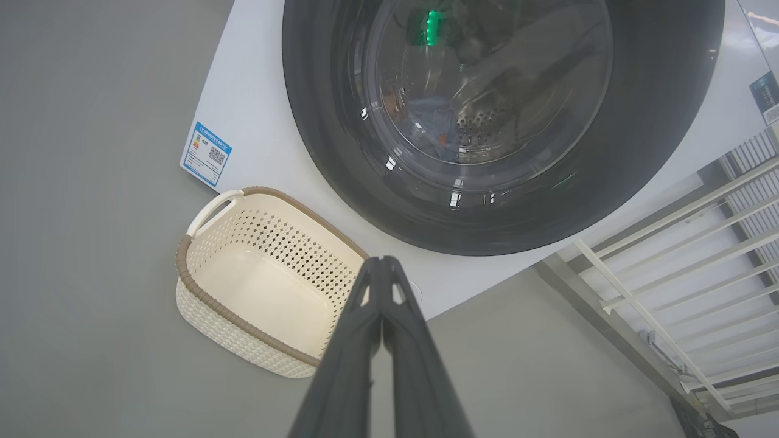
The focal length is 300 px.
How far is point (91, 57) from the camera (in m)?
0.516
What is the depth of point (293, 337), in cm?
49.3
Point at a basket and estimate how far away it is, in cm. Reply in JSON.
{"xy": [269, 265], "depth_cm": 54.0}
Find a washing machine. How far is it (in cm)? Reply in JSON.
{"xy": [499, 166], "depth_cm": 42.4}
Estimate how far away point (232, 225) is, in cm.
47.2
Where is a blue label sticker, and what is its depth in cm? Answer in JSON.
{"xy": [209, 151], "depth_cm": 48.6}
